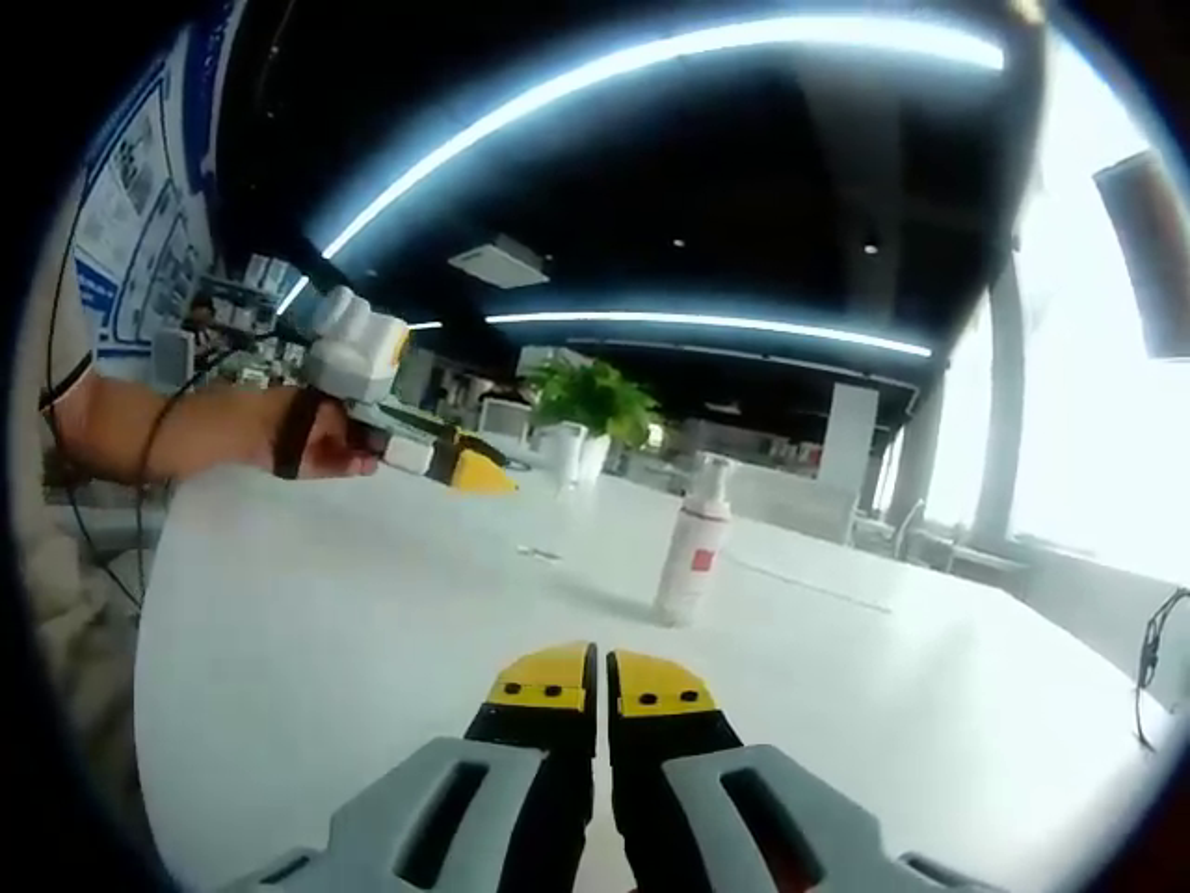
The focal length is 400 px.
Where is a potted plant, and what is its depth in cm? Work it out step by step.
Position in the image: (592, 400)
Endpoints: (557, 360), (616, 439)
Size in the image = √((616 - 557)² + (439 - 360)²) = 99 px
Real size ≈ 25.4 cm
Distance from the camera = focal length × real size / size in the image = 400 × 25.4 / 99 = 102.6 cm
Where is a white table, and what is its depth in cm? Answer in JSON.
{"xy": [335, 652], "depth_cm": 12.9}
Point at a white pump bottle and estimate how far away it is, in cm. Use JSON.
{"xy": [690, 544], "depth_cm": 26.2}
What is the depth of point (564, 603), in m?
0.265
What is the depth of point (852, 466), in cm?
441.4
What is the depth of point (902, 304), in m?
2.504
